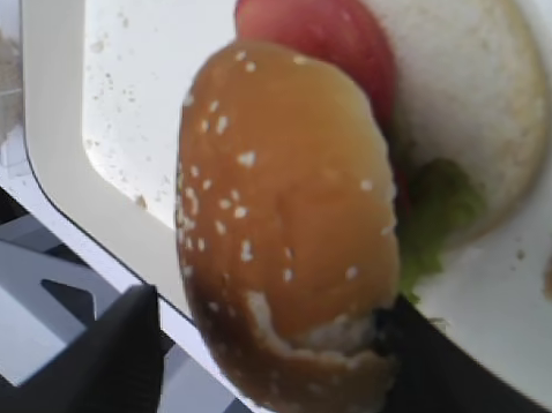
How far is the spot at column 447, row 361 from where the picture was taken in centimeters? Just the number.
8.9

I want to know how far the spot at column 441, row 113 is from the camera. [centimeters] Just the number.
14.0

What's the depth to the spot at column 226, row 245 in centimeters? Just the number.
10.6

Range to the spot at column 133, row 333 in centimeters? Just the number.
9.9

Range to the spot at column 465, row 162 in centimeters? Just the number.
14.0

